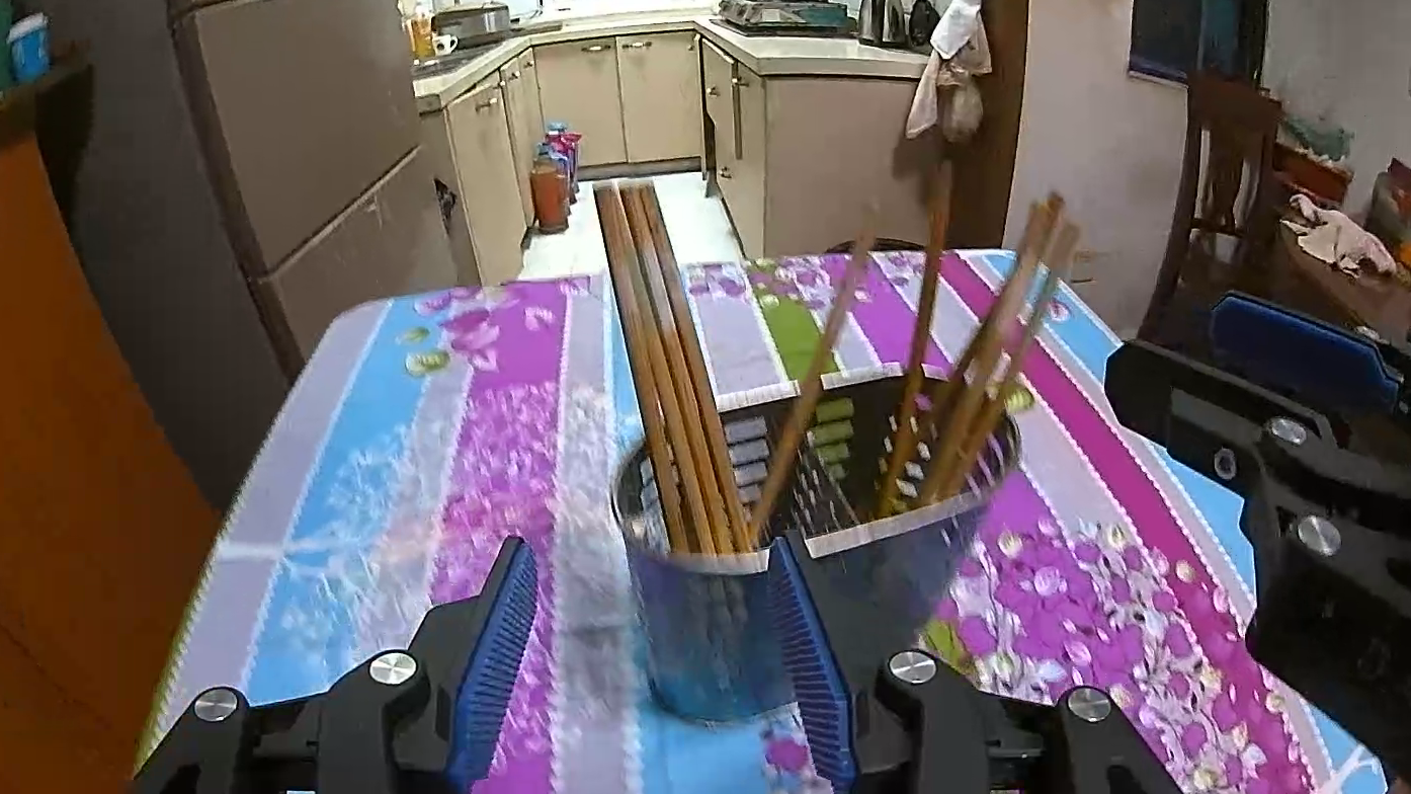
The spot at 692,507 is 119 mm above the tabletop.
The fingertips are 189 mm off the tabletop.
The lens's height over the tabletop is 298 mm.
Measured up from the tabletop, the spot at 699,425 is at 144 mm.
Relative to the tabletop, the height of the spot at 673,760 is 0 mm.
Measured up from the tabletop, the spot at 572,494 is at 0 mm.
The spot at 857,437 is 108 mm above the tabletop.
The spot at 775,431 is 125 mm above the tabletop.
